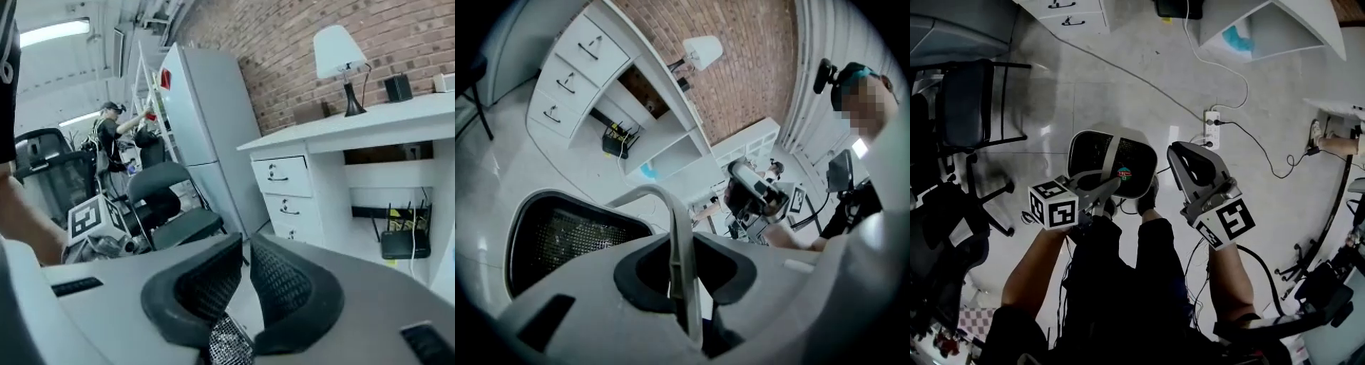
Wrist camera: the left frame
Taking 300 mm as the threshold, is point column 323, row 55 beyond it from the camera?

yes

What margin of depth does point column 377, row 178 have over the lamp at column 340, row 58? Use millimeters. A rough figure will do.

305 mm

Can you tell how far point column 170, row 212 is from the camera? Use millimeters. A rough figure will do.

1320 mm

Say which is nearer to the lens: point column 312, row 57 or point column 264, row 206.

point column 312, row 57

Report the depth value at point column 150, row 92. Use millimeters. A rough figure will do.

1304 mm

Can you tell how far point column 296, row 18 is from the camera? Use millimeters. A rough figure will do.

671 mm

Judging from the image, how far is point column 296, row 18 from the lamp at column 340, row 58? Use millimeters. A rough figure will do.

719 mm

